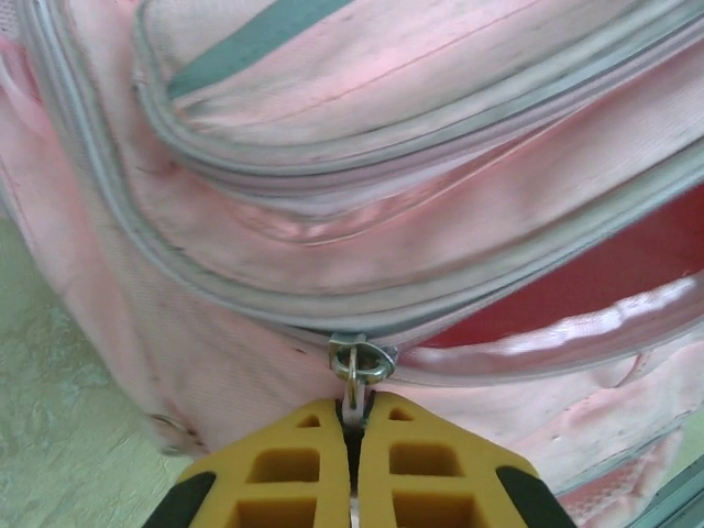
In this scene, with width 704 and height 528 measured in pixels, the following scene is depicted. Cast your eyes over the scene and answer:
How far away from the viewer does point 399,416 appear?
0.081 metres

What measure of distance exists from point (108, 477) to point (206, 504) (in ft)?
0.554

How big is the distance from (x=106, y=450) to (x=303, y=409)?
0.506ft

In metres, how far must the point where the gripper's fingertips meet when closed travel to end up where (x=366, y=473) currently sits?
0.032

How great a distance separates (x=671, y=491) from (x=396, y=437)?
34.3 centimetres

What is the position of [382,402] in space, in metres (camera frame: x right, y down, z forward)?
(0.007, 0.028, 0.087)

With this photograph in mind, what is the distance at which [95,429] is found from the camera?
190 millimetres

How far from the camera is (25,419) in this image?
183mm

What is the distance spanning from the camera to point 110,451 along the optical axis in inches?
7.48

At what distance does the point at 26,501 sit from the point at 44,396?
0.134 feet

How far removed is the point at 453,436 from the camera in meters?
0.072

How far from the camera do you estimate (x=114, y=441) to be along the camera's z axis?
0.192m

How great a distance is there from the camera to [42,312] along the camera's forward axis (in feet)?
0.645

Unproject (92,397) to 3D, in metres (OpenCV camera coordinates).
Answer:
(-0.116, 0.061, 0.194)

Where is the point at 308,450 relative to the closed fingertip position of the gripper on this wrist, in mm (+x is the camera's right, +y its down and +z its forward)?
(-8, -4, -23)

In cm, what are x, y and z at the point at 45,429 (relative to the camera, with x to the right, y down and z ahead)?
(-13.0, 7.1, 18.4)

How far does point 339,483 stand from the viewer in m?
0.060

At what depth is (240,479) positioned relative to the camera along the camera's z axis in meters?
0.062

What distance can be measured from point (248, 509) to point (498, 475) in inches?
1.38
